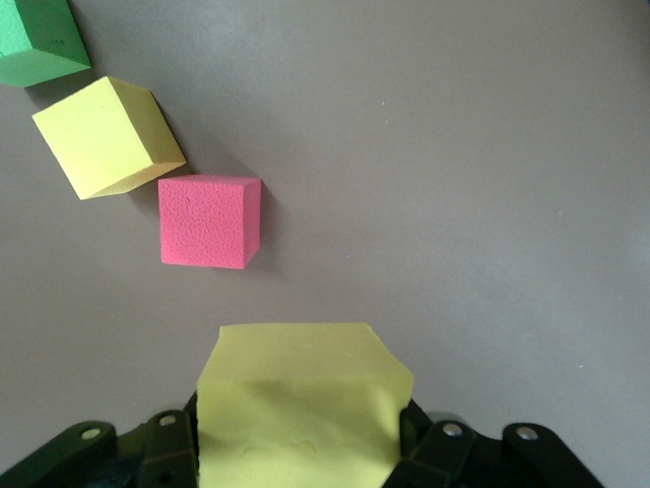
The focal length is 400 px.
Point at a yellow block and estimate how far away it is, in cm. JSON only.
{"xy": [303, 401], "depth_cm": 11.3}
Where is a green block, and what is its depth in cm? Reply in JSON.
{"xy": [42, 46], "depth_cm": 25.8}
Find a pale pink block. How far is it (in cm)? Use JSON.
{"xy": [208, 212], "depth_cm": 27.3}
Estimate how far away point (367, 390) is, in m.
0.116
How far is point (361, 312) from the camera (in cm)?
35.5
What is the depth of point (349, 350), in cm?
13.6
